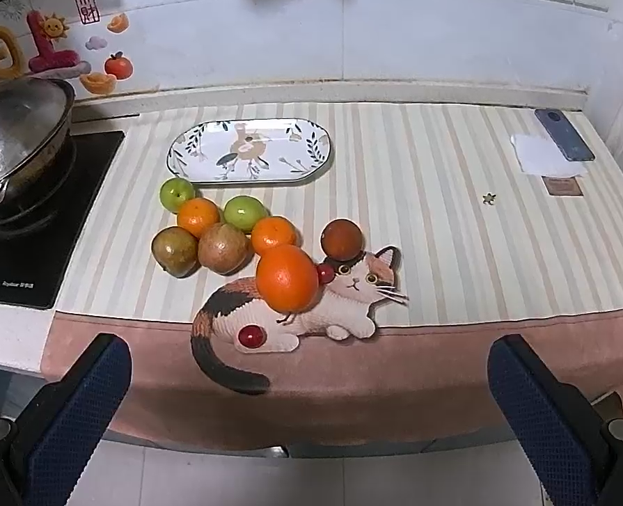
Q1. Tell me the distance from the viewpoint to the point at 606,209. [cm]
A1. 62.1 cm

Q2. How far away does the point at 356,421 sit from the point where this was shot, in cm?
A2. 52.6 cm

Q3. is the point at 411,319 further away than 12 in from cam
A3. yes

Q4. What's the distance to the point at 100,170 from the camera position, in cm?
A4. 71.2 cm

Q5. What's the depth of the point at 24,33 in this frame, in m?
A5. 0.641 m

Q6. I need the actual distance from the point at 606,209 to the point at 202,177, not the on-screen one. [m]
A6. 0.701 m

